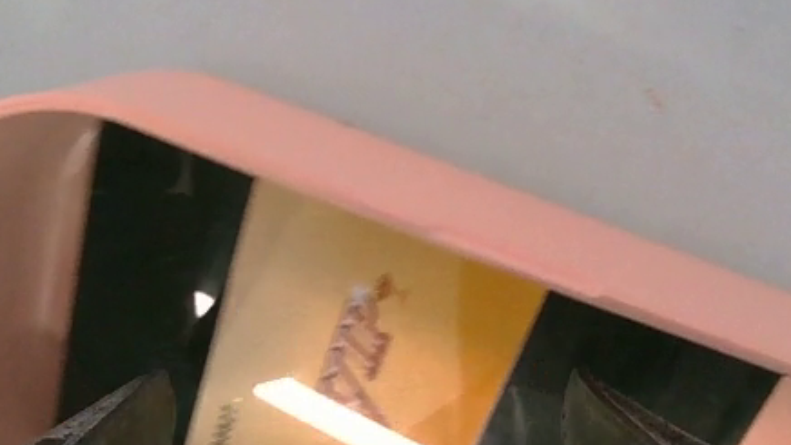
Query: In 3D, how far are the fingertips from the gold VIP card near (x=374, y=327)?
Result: 1.3cm.
